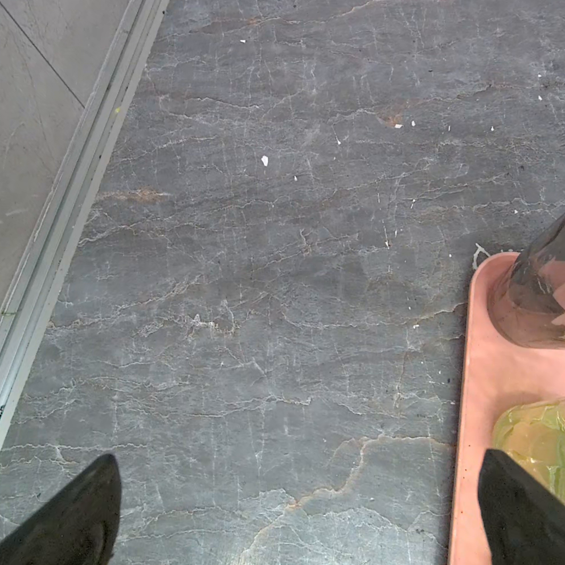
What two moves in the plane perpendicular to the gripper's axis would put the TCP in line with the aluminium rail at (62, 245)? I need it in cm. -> Move 21.3 centimetres left and 5.5 centimetres down.
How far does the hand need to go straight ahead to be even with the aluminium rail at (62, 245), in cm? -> 25.9 centimetres along the approach axis.
